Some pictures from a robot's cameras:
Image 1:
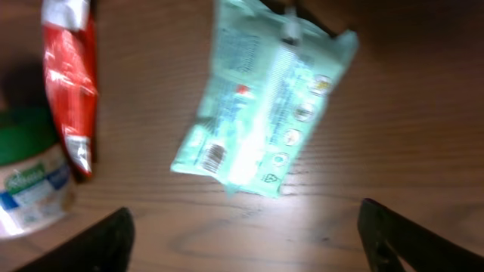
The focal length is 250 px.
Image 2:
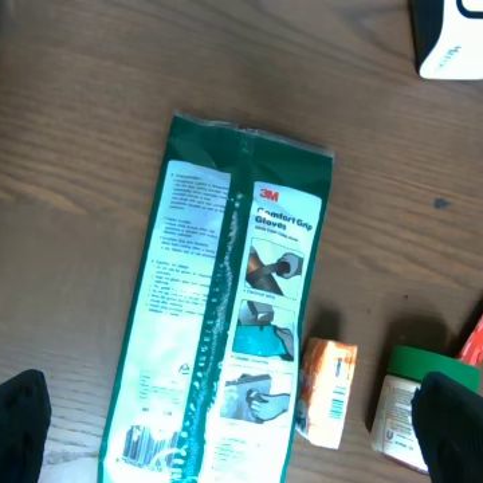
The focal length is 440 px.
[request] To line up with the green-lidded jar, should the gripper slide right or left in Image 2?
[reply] Right.
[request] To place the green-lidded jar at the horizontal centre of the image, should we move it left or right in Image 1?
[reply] Right.
